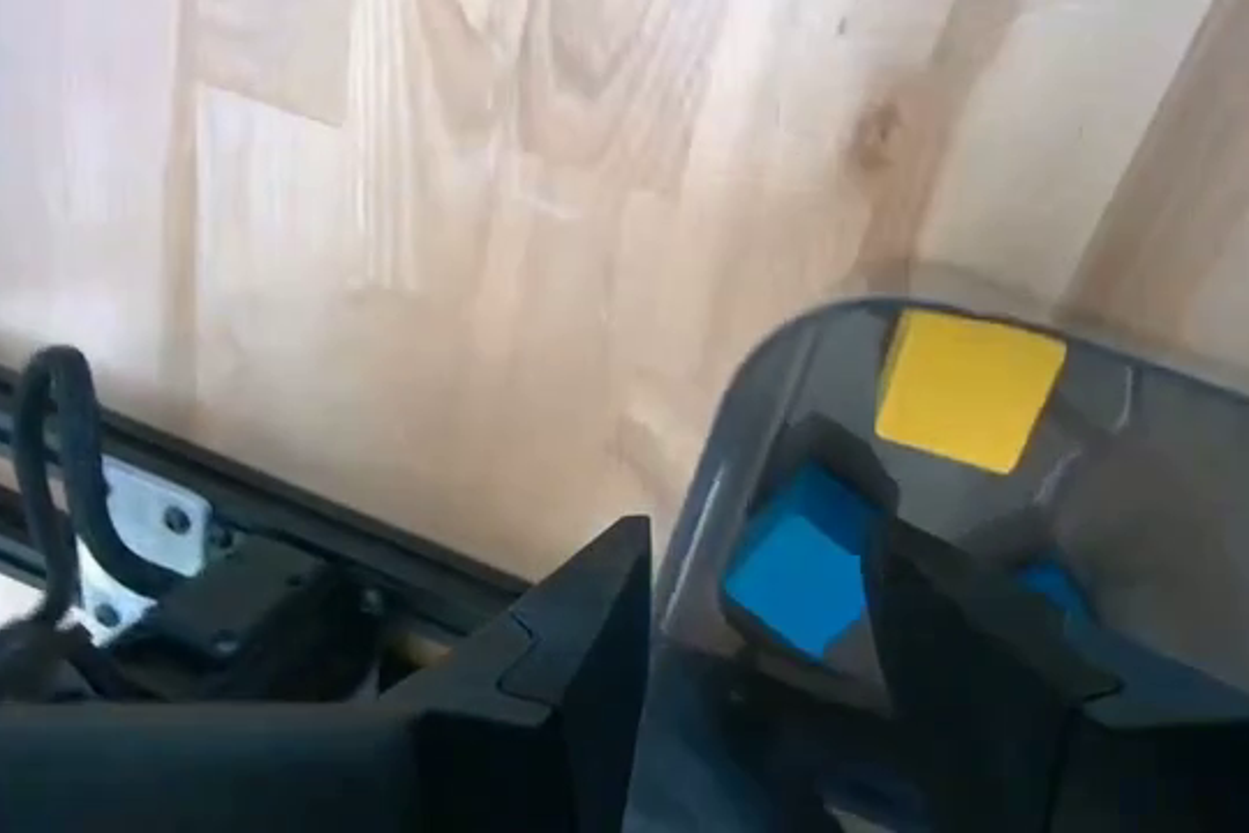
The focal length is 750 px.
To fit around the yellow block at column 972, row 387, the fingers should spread 32 millimetres.
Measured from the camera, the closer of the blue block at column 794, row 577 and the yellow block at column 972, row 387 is the yellow block.
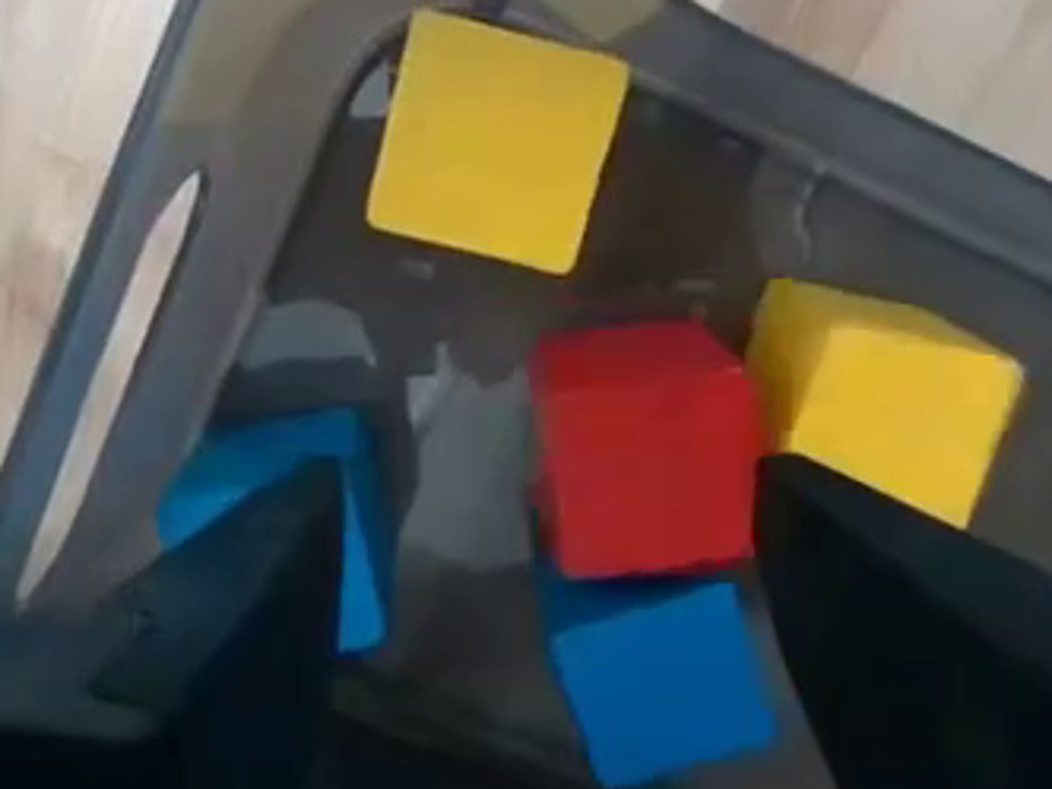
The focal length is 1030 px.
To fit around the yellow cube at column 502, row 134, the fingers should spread 29 millimetres.
